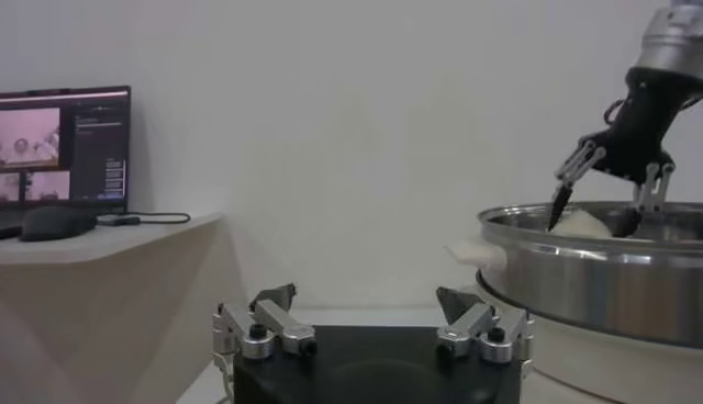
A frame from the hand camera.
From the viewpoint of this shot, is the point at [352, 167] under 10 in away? no
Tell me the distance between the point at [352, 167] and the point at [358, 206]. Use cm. approximately 7.7 cm
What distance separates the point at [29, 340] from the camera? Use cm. approximately 81.5 cm
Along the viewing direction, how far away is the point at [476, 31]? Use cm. approximately 65.8 cm
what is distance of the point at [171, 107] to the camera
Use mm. approximately 729 mm
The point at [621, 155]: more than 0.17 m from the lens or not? yes
